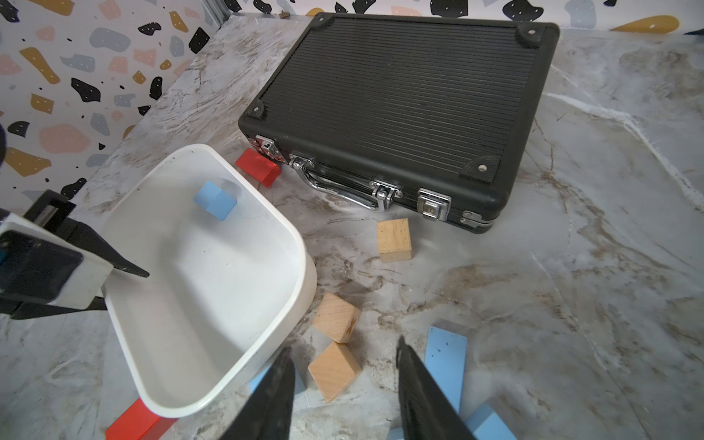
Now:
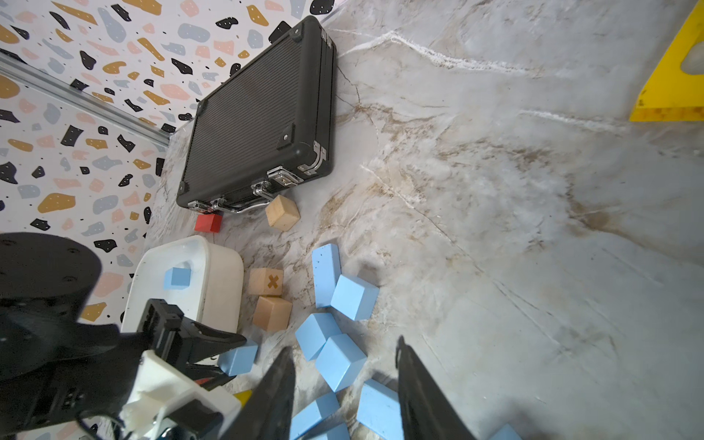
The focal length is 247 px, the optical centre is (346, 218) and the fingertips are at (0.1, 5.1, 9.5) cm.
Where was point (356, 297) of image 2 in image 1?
out of view
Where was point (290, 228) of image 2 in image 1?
[391, 262]
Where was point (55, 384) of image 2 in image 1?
out of view
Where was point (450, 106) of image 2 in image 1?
[698, 271]
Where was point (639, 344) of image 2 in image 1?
out of view
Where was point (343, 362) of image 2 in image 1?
out of view
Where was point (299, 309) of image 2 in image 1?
[371, 382]
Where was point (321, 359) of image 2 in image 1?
out of view
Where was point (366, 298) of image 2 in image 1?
out of view
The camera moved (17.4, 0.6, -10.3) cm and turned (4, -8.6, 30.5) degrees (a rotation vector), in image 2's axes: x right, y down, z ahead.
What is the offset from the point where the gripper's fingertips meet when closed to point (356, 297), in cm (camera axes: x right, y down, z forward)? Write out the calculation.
Match in image 1: out of view, so can't triangulate
Depth by eye ≈ 22.4 cm
Right of the camera ≈ 0.9 cm
Down from the camera ≈ 6.7 cm
Offset = (right, down, depth) - fingertips = (0.9, 6.7, 22.4) - (0.1, 5.1, 9.5) = (0.8, 1.6, 12.9) cm
If I closed now, would that point be between the fingertips? no
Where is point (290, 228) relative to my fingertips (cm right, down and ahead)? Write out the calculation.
Match in image 1: (391, 262)
Lens distortion: small
Without the rotation = (391, 262) rotated by (-4, 8.6, -30.5) degrees = (452, 241)
Shift in x = 452 - 290 = 162 px
Pixels from centre = 452 - 346 = 106 px
Depth = (focal length · move right - pixels from centre · move ahead) / shift = (247 · 17.4 - 106 · (-10.3)) / 162 = (4297.8 - (-1091.8)) / 162 = 5389.6 / 162 = 33.3 cm
Right of the camera = (x - centre x) · depth / focal length = (290 - 346) · 33.3 / 247 = -7.5 cm
Down from the camera = (y - centre y) · depth / focal length = (228 - 218) · 33.3 / 247 = 1.3 cm
Offset = (right, down, depth) - fingertips = (-7.5, 1.3, 33.3) - (0.1, 5.1, 9.5) = (-7.6, -3.8, 23.8) cm
If I closed now, would that point be between the fingertips? no
